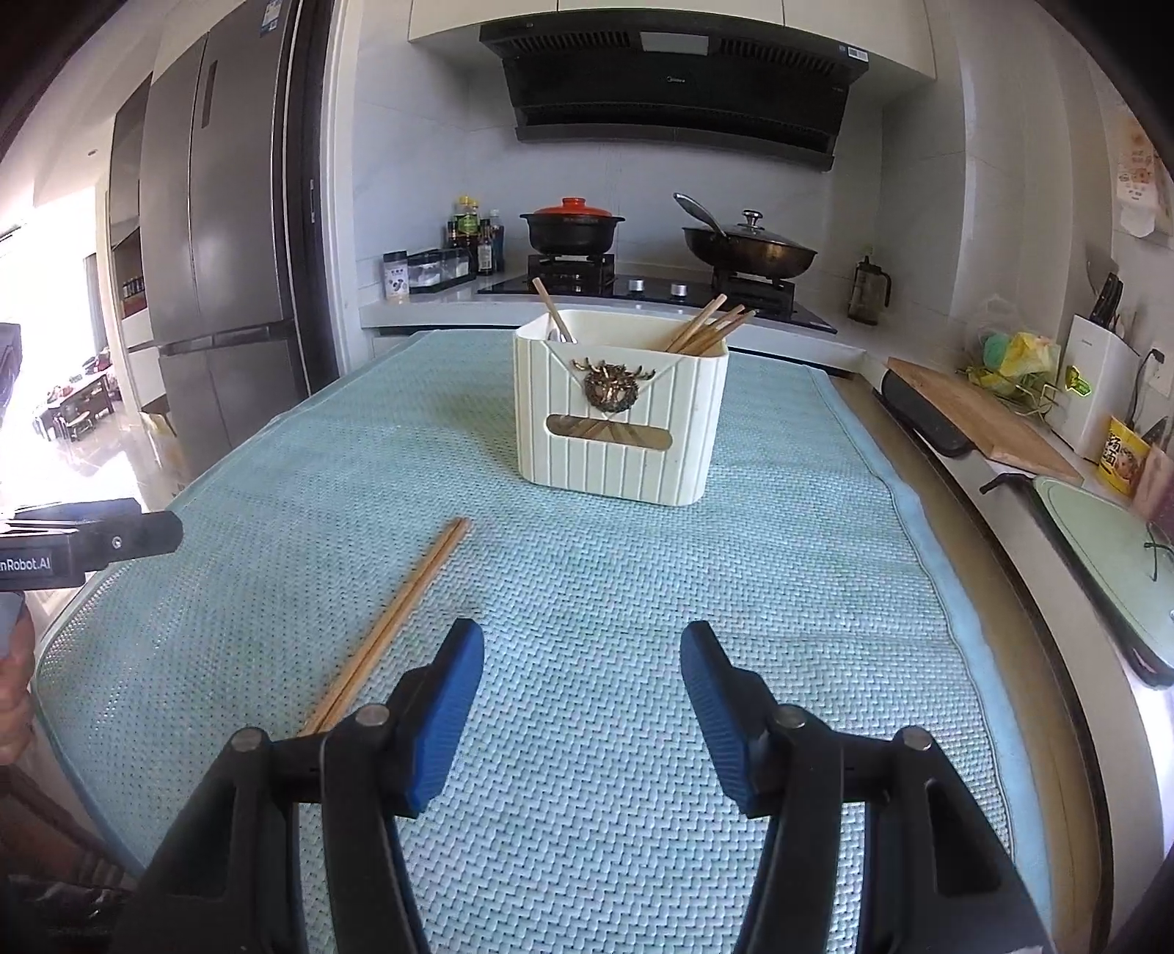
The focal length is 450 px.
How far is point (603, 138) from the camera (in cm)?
95.4
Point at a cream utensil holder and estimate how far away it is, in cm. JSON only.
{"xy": [679, 402], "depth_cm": 30.1}
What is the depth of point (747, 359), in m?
0.692
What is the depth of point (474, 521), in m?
0.332
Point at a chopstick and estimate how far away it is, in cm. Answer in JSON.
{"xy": [336, 700], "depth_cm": 19.7}
